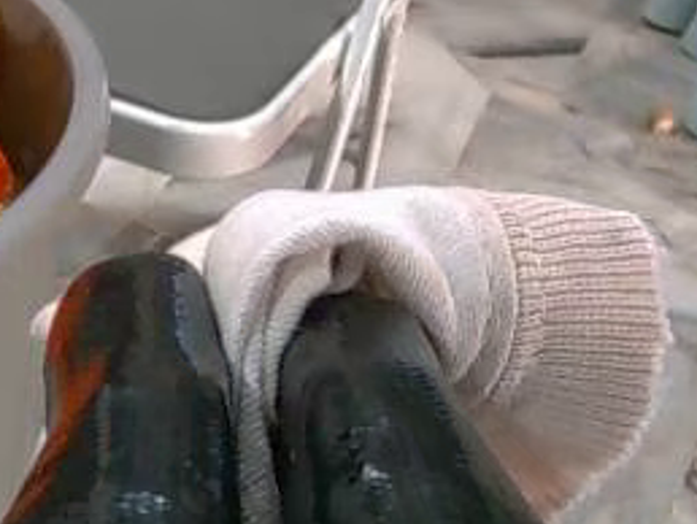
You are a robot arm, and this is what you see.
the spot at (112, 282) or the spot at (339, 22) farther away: The spot at (339, 22)
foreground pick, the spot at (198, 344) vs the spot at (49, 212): The spot at (198, 344)
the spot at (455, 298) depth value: 9.5 centimetres
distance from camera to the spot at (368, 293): 9.0 centimetres
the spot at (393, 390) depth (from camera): 7.3 centimetres
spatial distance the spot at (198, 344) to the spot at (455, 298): 2.5 centimetres
